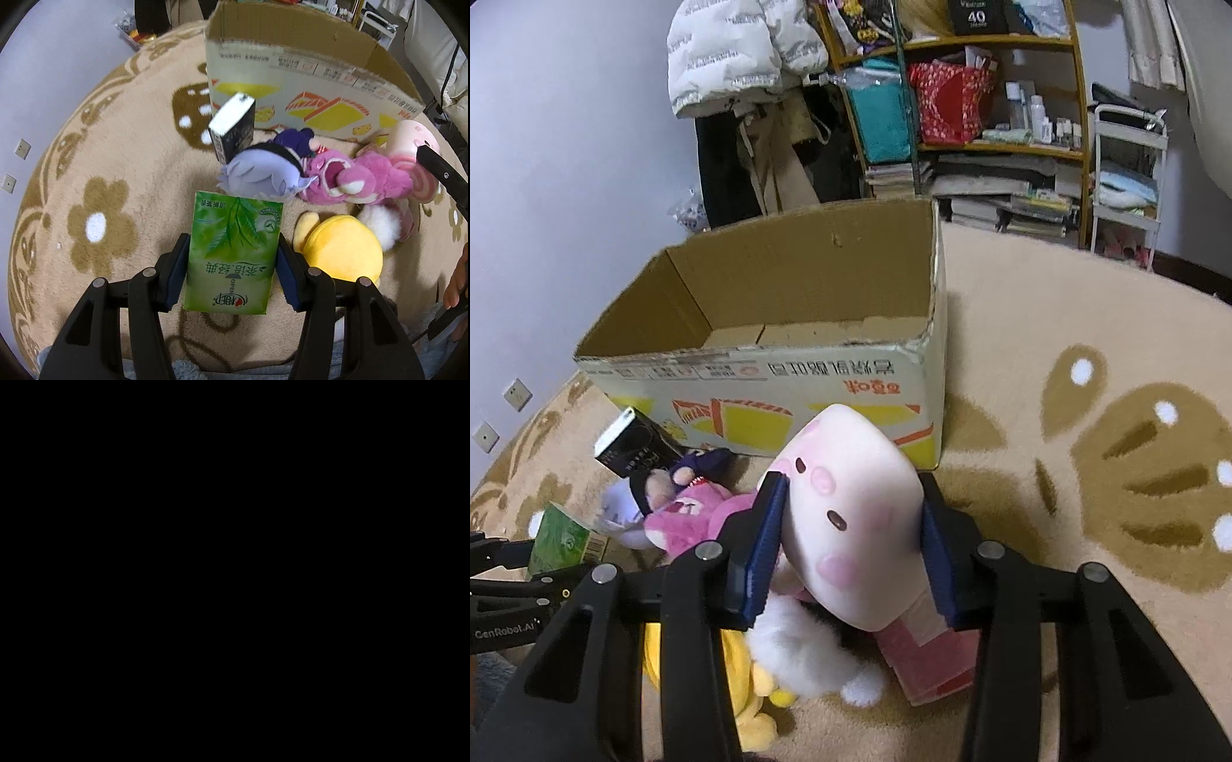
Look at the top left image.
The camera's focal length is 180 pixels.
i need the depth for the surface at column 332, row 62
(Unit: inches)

Around 4 inches.

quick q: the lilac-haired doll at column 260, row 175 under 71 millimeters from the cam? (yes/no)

No

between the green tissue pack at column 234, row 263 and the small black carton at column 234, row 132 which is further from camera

The small black carton lies farther out.

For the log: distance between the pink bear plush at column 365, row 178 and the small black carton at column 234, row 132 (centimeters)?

It's about 11 centimeters.

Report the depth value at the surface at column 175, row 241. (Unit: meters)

Its depth is about 0.16 meters.

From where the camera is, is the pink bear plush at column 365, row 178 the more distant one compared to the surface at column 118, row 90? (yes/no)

No

